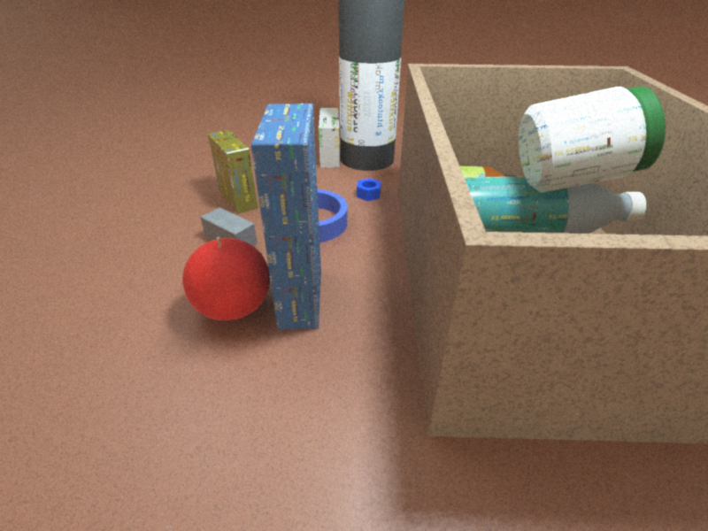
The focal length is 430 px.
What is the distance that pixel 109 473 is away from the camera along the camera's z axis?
29.1cm

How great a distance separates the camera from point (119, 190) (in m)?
0.613

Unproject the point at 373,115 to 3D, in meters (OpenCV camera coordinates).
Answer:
(0.029, -0.216, 0.618)

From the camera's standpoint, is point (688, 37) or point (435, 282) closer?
point (435, 282)

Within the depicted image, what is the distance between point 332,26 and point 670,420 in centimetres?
184.5

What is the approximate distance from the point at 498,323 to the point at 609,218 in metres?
0.263

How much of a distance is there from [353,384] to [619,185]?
1.291 ft

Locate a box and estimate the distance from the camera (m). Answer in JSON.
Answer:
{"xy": [329, 138], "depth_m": 0.648}

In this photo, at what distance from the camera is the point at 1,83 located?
1048mm

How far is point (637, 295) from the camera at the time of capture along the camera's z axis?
0.228m

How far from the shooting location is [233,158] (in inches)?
20.48

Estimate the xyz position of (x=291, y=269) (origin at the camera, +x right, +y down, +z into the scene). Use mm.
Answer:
(-52, 3, 355)

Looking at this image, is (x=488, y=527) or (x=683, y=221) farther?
(x=683, y=221)

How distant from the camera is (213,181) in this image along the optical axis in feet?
2.089

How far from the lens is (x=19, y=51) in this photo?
133.4cm

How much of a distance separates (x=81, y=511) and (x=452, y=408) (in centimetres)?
24.7

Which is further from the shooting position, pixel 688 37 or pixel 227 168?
pixel 688 37

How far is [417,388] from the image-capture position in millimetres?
348

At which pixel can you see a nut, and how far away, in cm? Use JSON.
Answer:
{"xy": [368, 189], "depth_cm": 58.3}
